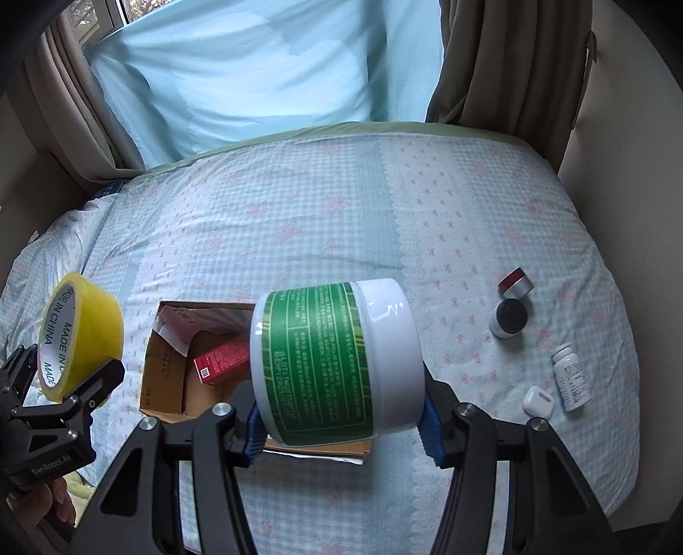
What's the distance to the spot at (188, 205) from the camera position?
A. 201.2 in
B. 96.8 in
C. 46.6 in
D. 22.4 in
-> D
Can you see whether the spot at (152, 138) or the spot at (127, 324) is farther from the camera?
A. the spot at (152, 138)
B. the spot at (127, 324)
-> A
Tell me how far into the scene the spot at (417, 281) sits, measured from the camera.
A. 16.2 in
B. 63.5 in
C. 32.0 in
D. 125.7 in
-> A
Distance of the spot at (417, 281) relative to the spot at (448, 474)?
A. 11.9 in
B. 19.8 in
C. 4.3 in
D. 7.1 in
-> A
